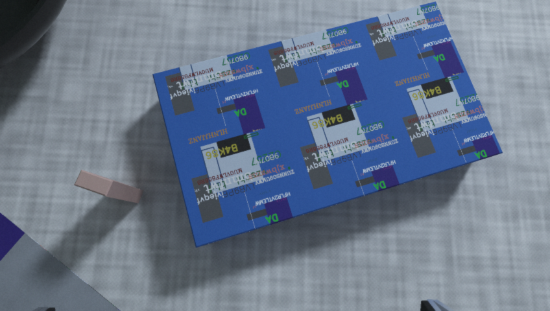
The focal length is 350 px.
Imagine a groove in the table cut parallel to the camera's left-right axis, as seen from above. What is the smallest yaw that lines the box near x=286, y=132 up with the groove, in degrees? 17 degrees.
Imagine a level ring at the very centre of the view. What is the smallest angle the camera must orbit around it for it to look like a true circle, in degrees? 12 degrees.
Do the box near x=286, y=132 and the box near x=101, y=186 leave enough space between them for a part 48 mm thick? Nope.
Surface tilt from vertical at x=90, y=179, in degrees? 90 degrees.
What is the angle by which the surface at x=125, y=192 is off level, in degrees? 90 degrees.
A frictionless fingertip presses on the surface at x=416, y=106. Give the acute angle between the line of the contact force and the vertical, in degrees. 0 degrees.
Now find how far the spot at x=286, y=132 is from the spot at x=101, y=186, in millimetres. 115 mm.
